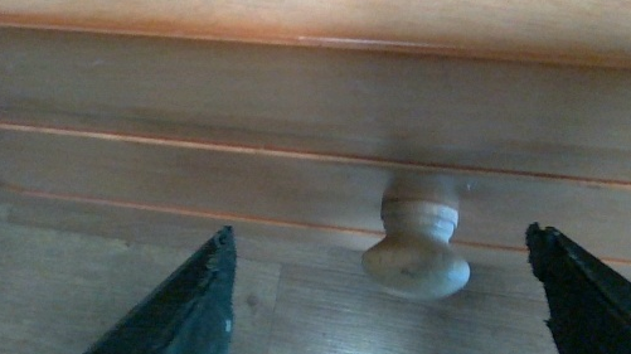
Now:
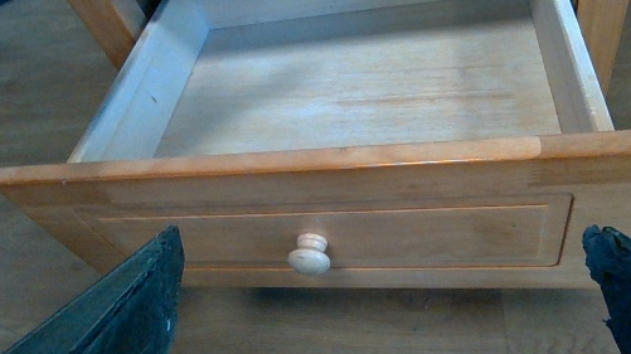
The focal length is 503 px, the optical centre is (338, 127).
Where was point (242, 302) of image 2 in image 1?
hidden
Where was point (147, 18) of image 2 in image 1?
out of view
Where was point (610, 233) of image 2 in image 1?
on the gripper
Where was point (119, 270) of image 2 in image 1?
on the gripper
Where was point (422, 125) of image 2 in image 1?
out of view
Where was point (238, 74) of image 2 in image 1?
out of view
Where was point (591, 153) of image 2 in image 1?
out of view
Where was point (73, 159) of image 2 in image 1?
out of view
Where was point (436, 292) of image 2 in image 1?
hidden
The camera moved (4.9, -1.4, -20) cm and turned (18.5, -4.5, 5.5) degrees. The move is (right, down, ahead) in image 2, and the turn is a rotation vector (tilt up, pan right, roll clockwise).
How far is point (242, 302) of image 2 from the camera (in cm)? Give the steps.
Match in image 1: hidden, so can't triangulate
Depth ≈ 66.1 cm
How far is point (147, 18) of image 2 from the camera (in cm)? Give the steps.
Match in image 1: out of view, so can't triangulate
Depth ≈ 46.7 cm
